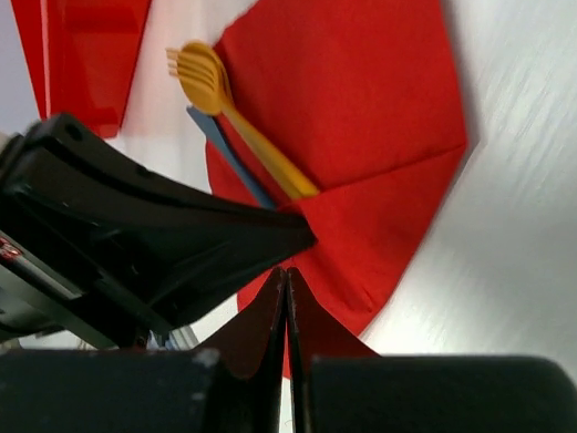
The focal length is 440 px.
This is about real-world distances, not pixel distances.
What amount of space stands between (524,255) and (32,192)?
16.1 cm

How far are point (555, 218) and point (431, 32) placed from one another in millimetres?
67

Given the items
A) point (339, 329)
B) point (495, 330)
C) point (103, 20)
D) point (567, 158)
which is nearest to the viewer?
point (339, 329)

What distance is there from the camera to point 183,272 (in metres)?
0.20

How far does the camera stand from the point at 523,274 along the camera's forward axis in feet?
0.41

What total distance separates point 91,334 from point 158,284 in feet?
0.12

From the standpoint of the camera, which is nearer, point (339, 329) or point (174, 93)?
point (339, 329)

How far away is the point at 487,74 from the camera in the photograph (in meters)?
0.12

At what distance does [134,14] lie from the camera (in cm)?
34.2

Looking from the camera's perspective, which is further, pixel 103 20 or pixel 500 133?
pixel 103 20

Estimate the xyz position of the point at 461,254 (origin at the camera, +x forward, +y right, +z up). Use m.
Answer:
(0.144, 0.058, -0.013)

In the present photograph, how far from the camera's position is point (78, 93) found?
0.40 m

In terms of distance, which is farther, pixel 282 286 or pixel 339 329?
pixel 282 286

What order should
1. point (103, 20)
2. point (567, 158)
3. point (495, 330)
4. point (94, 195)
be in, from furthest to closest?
point (103, 20) → point (94, 195) → point (495, 330) → point (567, 158)

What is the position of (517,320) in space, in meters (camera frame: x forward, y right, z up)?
(0.130, 0.070, -0.032)

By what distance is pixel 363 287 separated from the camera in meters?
0.18

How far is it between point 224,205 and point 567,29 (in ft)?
0.46

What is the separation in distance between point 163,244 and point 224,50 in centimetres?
12.4

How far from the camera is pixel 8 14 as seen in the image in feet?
1.93

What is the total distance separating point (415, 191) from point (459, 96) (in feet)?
0.11

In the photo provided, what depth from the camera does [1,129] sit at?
663 mm

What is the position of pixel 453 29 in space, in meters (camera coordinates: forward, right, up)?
(0.131, 0.050, 0.057)

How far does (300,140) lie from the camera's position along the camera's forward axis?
207mm
